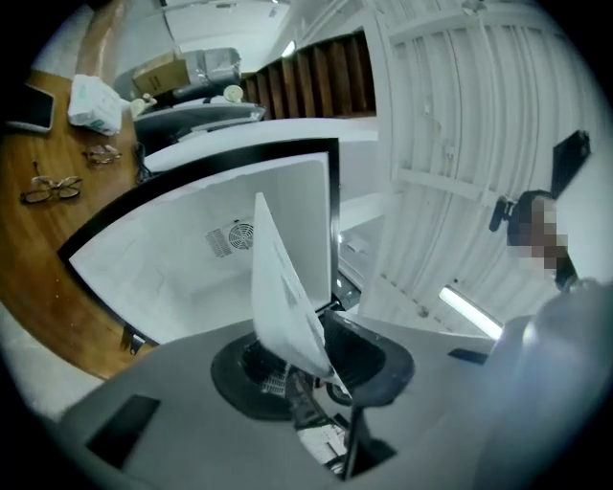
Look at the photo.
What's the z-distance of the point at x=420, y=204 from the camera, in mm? 1512 millimetres
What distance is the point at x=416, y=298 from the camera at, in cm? 198.7 centimetres
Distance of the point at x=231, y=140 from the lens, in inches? 33.4 inches
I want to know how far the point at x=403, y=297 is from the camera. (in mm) 2166 millimetres
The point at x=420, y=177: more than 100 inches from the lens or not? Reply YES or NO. NO
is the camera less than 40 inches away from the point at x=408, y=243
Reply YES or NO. NO
